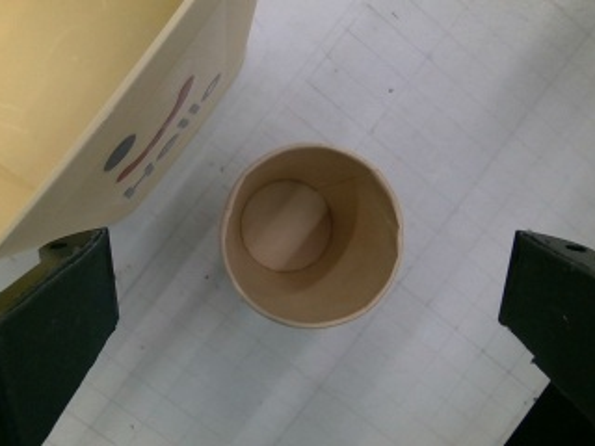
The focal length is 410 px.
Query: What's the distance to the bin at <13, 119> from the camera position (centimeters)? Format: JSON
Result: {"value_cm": 20.6}
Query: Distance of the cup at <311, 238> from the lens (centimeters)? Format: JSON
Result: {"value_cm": 23.9}
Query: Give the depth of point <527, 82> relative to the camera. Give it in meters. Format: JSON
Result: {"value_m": 0.261}
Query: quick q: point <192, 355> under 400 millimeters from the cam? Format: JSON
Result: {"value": true}
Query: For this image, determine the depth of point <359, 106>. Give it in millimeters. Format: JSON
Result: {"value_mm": 243}
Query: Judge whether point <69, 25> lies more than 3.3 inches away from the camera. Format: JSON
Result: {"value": true}
